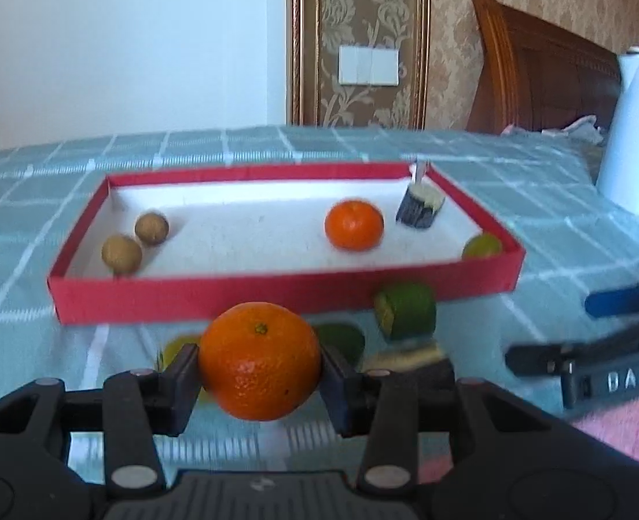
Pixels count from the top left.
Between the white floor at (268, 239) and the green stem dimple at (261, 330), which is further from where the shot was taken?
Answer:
The white floor sits farther back.
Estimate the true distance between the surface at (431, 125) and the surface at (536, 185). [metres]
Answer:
Around 0.712 m.
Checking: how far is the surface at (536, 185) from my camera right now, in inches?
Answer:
21.6 in.
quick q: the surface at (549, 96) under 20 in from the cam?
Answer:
no
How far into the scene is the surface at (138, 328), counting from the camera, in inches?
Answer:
Approximately 9.4 in.
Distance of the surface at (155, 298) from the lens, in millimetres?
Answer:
I'd estimate 232 mm.
